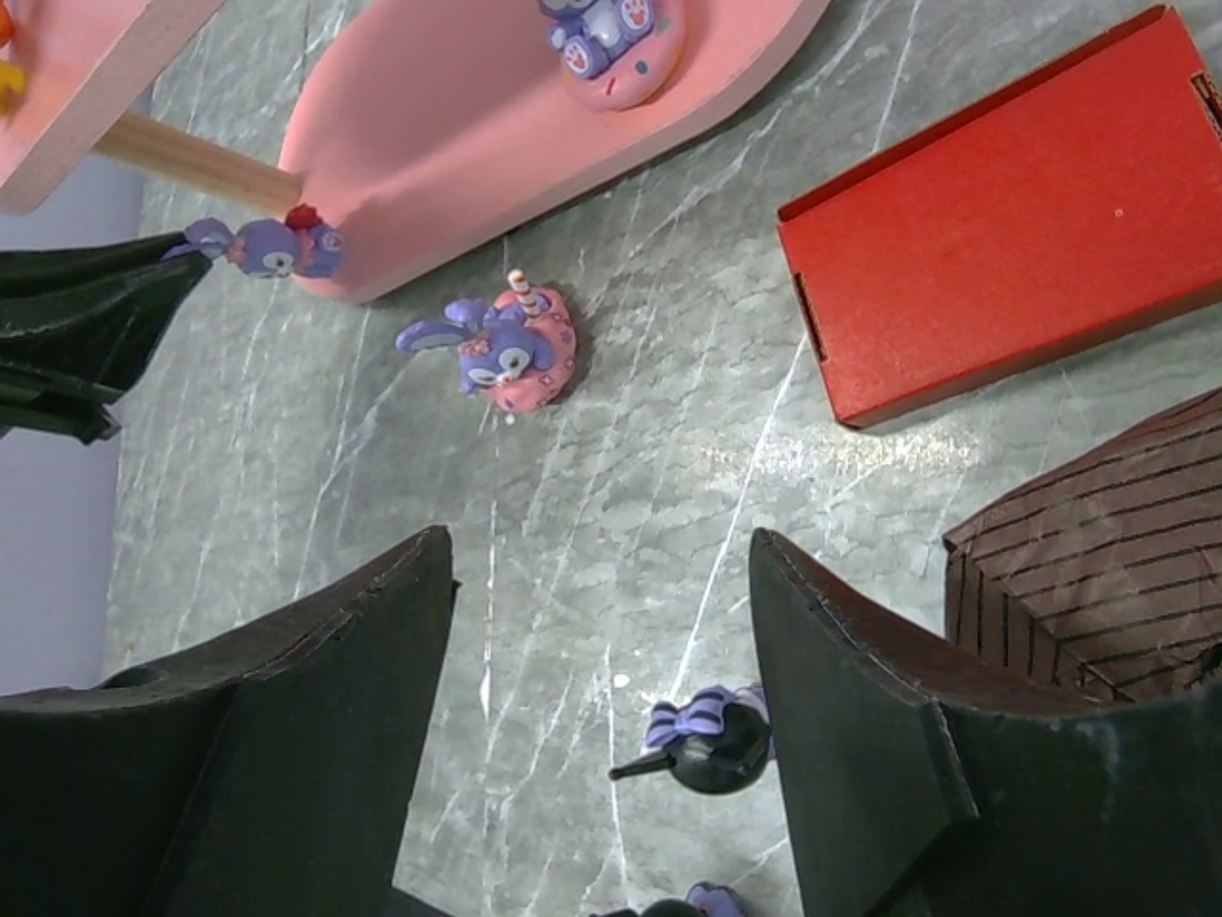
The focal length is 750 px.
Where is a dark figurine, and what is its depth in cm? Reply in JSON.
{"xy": [715, 740], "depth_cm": 24.3}
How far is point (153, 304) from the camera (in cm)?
36.5
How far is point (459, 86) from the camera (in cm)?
39.3
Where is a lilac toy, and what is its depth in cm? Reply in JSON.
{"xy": [298, 243], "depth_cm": 40.4}
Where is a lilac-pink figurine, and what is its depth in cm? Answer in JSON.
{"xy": [516, 342], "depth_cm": 33.1}
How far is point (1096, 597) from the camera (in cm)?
13.6
